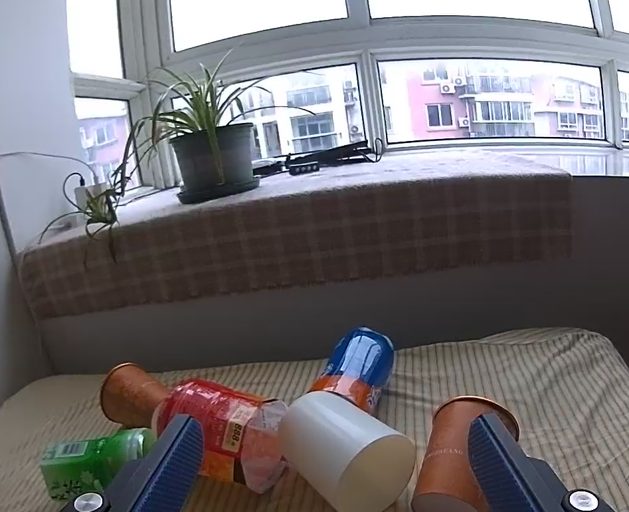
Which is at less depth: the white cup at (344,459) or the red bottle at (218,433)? white cup
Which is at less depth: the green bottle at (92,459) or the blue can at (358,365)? green bottle
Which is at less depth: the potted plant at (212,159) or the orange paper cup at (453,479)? orange paper cup
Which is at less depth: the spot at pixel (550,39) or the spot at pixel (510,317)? spot at pixel (510,317)
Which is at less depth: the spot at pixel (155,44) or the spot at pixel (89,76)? spot at pixel (89,76)
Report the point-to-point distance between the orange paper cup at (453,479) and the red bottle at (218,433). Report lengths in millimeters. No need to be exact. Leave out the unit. 172
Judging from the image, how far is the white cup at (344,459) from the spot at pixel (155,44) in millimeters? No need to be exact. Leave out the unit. 1359
